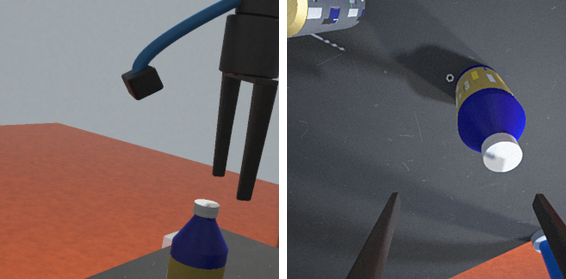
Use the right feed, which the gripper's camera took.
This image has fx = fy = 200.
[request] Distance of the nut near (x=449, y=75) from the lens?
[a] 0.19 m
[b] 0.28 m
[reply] [b]
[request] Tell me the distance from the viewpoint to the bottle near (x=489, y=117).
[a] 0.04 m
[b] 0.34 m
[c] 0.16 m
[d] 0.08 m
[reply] [c]
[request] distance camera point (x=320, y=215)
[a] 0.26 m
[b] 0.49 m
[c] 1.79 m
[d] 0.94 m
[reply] [b]
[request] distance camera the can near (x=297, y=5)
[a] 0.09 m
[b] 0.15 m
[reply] [b]
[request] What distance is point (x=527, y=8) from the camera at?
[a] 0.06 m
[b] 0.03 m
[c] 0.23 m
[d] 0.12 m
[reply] [c]
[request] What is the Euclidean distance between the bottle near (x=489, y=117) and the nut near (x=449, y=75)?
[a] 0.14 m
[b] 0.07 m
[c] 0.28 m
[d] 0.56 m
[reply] [a]
